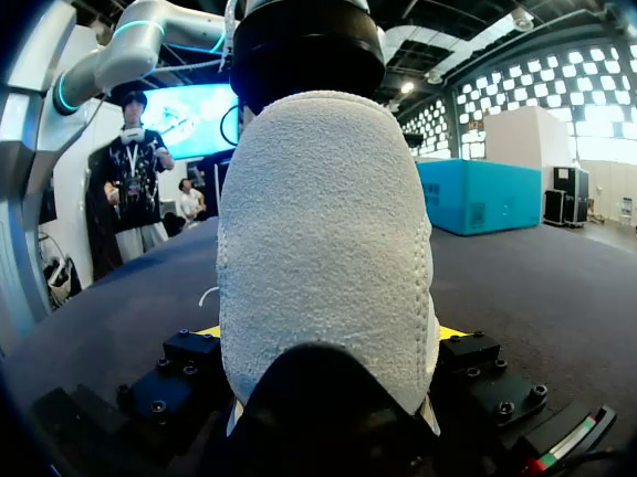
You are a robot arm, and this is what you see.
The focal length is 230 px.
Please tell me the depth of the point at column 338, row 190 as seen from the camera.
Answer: Approximately 60 mm
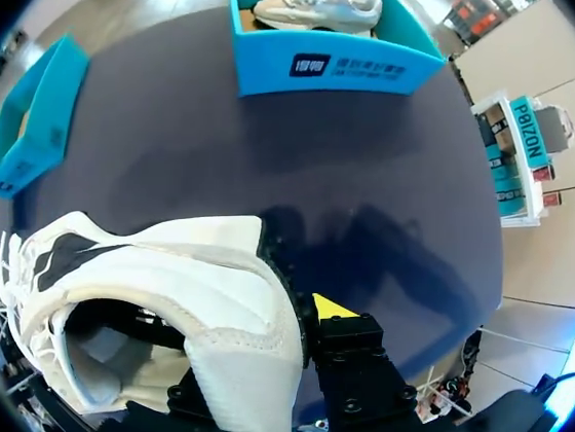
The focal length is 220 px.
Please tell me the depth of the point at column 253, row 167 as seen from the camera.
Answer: Approximately 317 mm
